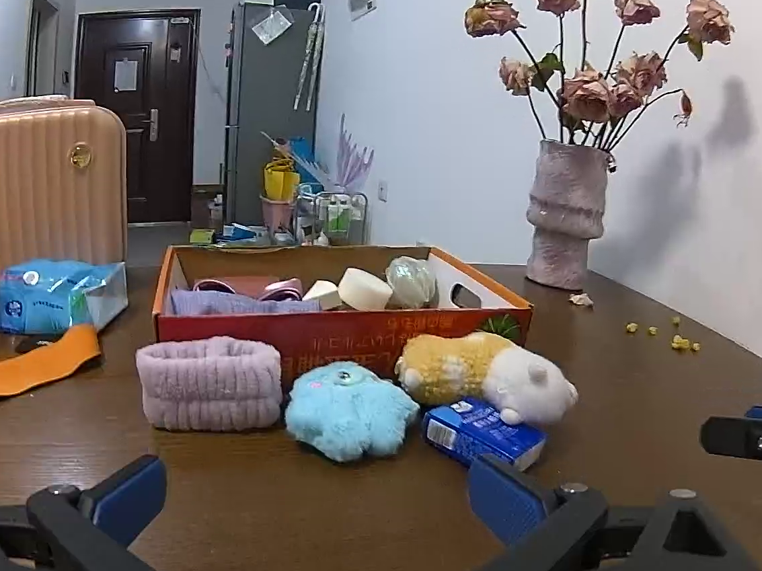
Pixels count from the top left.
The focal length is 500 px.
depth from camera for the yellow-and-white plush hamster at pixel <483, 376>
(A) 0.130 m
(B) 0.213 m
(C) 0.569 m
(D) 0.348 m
(D)
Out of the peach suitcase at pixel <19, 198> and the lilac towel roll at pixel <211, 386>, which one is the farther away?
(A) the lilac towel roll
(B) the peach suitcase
(B)
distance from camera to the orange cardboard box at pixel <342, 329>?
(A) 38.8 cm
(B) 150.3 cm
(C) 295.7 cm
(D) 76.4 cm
(A)
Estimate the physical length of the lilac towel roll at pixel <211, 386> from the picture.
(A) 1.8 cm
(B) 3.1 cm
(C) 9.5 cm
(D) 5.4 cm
(C)
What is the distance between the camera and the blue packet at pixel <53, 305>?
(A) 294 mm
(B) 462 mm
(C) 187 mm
(B)
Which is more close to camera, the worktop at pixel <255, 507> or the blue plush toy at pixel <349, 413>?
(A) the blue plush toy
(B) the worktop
(B)
